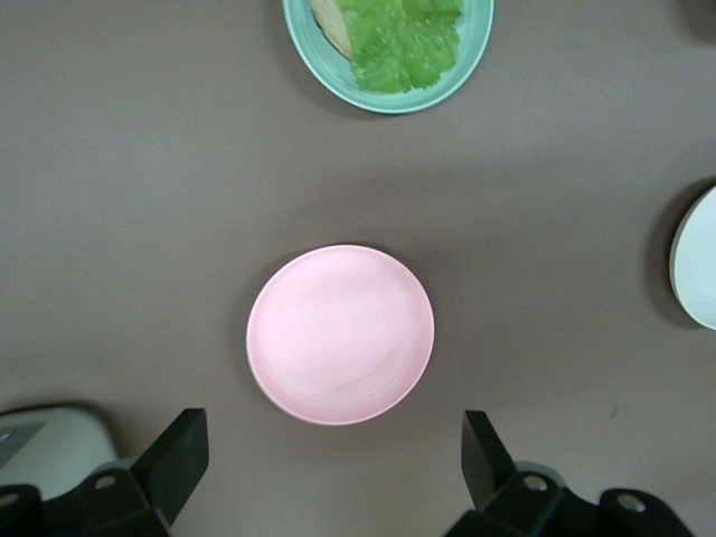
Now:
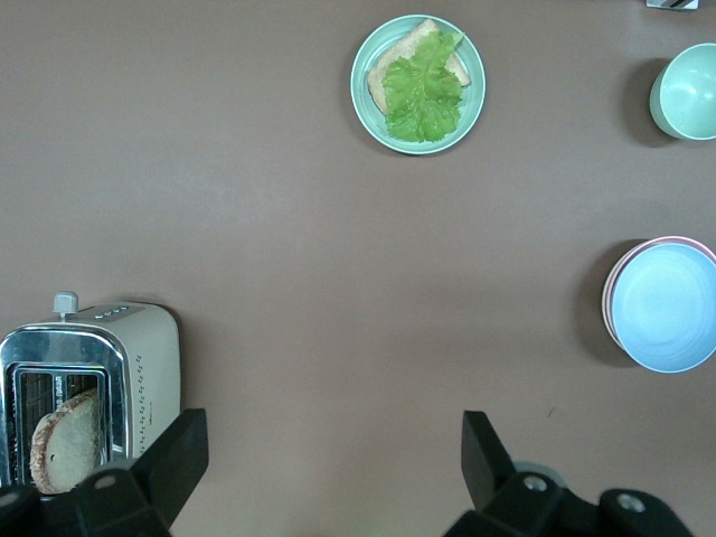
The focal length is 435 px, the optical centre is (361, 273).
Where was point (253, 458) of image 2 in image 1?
out of view
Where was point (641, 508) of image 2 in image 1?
on the gripper
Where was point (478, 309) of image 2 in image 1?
[515, 310]
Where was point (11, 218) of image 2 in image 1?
out of view
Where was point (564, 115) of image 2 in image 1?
[603, 17]
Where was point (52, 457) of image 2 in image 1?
out of view
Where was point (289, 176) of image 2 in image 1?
[219, 177]
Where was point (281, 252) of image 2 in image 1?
[232, 291]
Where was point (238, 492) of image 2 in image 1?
out of view
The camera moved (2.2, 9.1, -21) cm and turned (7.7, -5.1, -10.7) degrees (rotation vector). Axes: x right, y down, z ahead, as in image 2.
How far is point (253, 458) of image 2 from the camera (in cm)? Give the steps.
In image 1: out of view, so can't triangulate
Estimated depth: about 69.9 cm
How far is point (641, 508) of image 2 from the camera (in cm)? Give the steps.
In image 1: it moves with the camera, so can't triangulate
Estimated depth: about 9.2 cm
